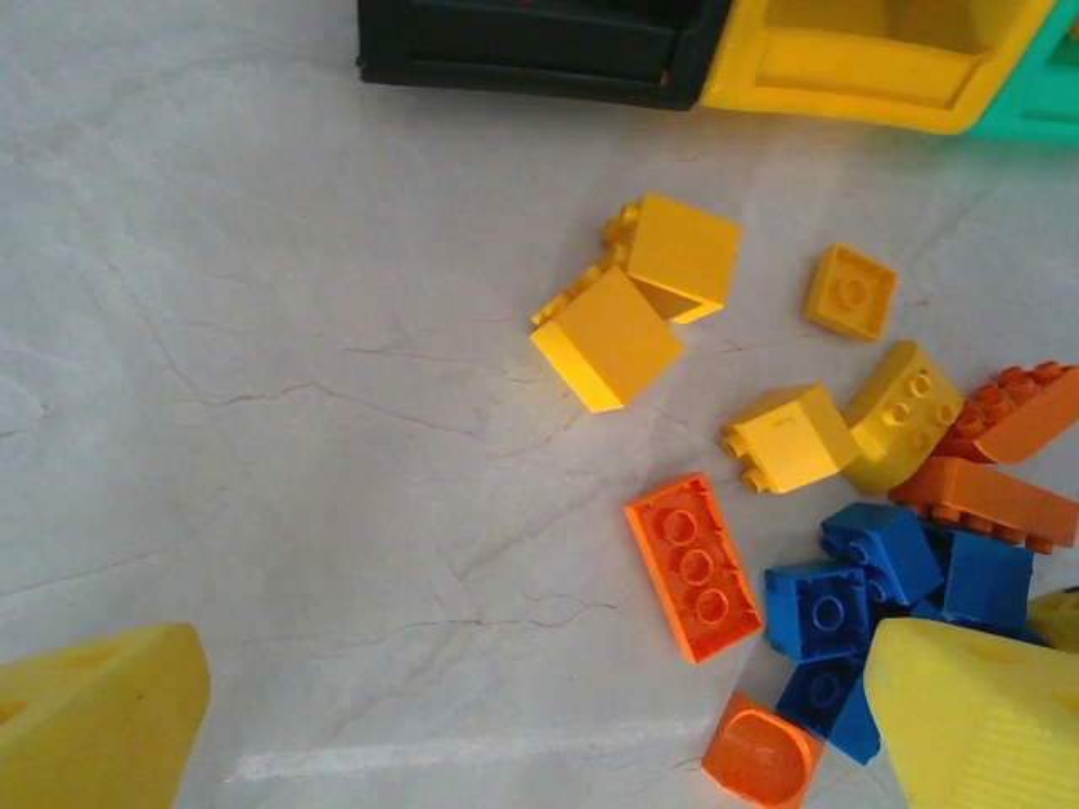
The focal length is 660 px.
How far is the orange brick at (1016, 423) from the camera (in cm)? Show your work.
Real span ≈ 3.4 cm
Edge pixels: (987, 384), (1036, 450)
Span in pixels = √((1036 - 987)² + (450 - 384)²) = 82 px
Distance = focal length × real span / span in pixels = 660 × 3.4 / 82 = 27.4 cm
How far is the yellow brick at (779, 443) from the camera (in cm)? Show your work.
Real span ≈ 3.7 cm
Edge pixels: (747, 461), (838, 413)
Span in pixels = √((838 - 747)² + (461 - 413)²) = 103 px
Distance = focal length × real span / span in pixels = 660 × 3.7 / 103 = 23.7 cm
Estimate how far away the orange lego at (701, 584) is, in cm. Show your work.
Real span ≈ 6.3 cm
Edge pixels: (663, 487), (726, 645)
Span in pixels = √((726 - 663)² + (645 - 487)²) = 170 px
Distance = focal length × real span / span in pixels = 660 × 6.3 / 170 = 24.5 cm
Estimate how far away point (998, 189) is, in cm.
30.7
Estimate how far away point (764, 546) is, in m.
0.265
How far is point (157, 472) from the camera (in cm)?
21.6
